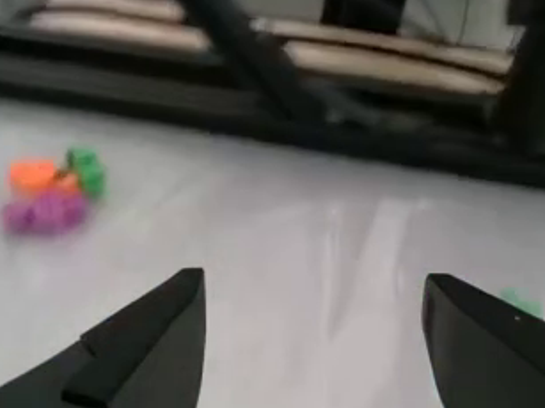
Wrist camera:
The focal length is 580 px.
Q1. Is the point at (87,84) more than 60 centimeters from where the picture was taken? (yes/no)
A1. No.

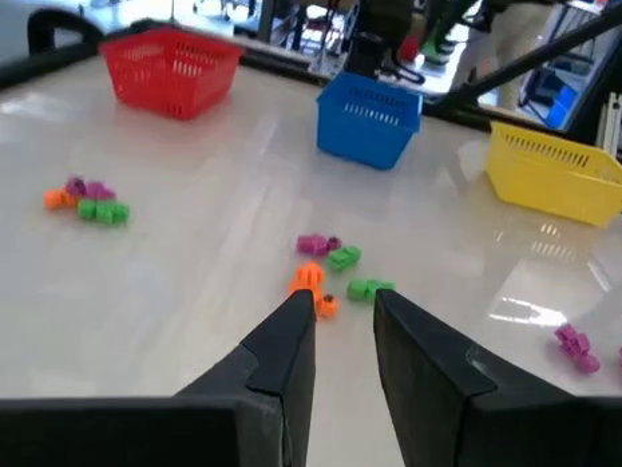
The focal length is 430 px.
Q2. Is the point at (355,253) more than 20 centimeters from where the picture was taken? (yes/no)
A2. Yes.

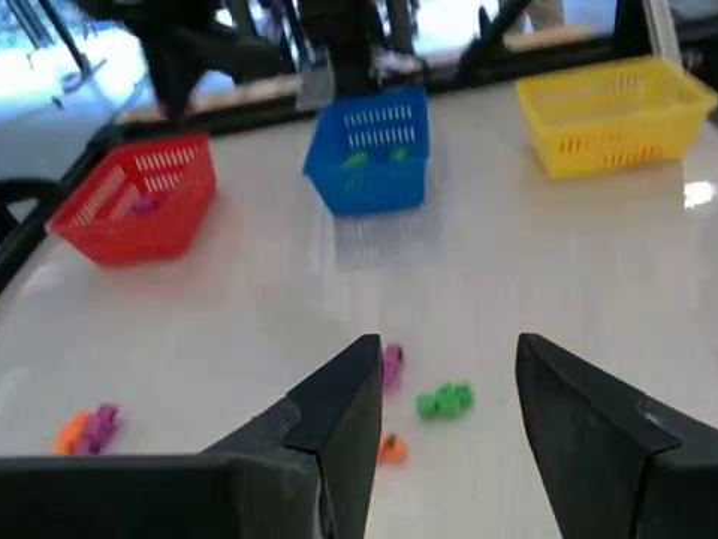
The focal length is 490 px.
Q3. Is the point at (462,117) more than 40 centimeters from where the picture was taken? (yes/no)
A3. Yes.

